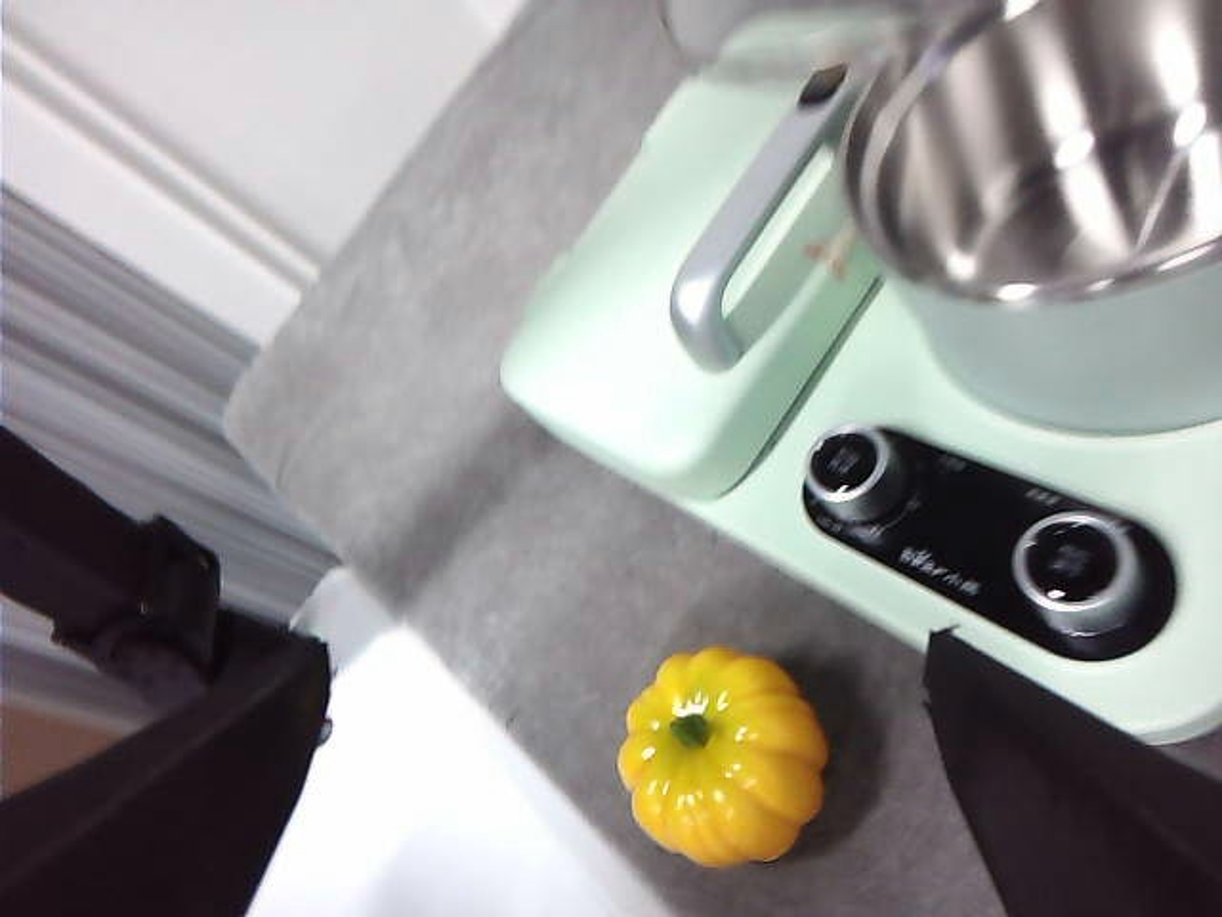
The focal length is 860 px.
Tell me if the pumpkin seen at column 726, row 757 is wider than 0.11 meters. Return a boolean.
false
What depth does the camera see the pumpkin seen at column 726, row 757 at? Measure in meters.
About 0.318 meters.
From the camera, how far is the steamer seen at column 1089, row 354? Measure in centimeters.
Its depth is about 25.0 centimeters.
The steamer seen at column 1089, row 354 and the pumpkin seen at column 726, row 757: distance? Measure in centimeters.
They're about 18.3 centimeters apart.
